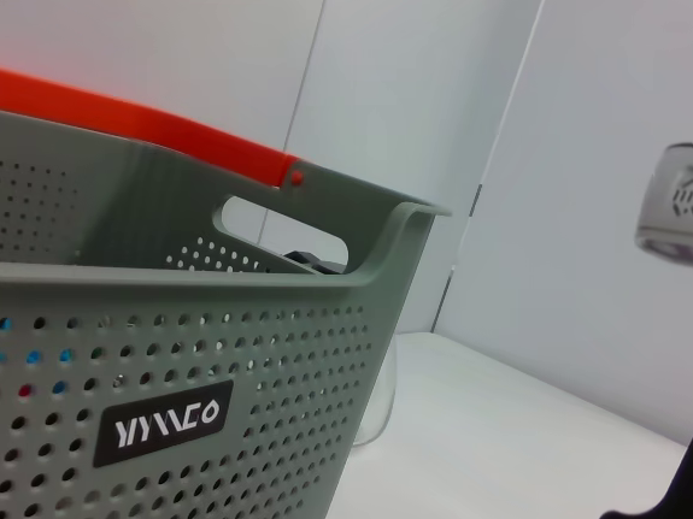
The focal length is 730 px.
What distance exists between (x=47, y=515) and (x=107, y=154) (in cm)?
31.2

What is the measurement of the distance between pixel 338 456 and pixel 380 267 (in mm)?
114

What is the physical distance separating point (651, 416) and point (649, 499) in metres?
0.253

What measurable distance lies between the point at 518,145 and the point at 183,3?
53.3cm

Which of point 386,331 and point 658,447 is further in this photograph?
point 658,447

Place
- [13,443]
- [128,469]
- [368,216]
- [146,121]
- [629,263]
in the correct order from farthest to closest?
[629,263]
[146,121]
[368,216]
[128,469]
[13,443]

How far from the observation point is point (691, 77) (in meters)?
0.843

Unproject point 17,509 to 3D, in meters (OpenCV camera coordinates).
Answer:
(-0.099, 0.075, 0.220)

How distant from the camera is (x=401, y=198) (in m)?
0.416

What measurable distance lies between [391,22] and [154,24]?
27.0cm

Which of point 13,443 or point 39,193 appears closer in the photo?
point 13,443

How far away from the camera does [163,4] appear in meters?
0.509

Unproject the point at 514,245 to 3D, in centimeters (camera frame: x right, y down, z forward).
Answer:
(21.3, -1.8, 93.8)

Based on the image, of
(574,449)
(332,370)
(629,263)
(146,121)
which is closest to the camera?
(332,370)

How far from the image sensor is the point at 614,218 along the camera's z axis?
0.881 meters

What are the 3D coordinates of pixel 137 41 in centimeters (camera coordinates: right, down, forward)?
(-14.1, -14.8, 50.3)

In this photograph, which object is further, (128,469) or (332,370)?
(332,370)

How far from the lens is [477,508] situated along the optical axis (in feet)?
1.671

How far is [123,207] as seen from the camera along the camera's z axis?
51.0cm

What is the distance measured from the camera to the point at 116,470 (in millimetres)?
246

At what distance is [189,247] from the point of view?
0.506 metres

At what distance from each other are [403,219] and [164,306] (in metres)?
0.131

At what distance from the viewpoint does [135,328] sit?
9.15 inches
